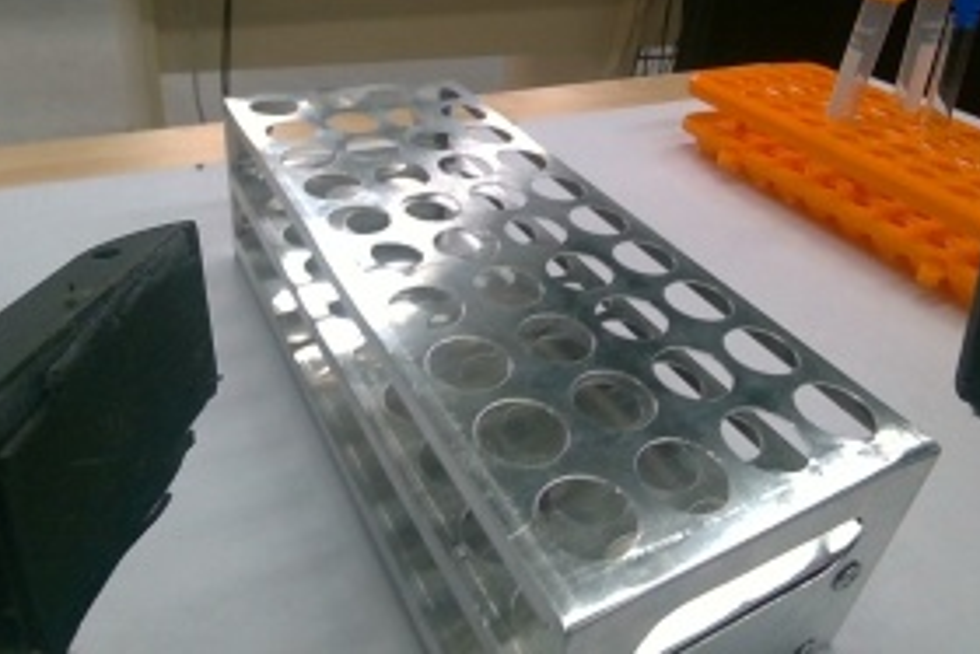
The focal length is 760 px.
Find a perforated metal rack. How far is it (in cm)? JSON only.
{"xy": [635, 480], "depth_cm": 14.8}
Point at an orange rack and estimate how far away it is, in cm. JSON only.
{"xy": [908, 180], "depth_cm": 36.9}
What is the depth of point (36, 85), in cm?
226.2
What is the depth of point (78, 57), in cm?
250.3
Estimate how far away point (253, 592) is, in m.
0.200
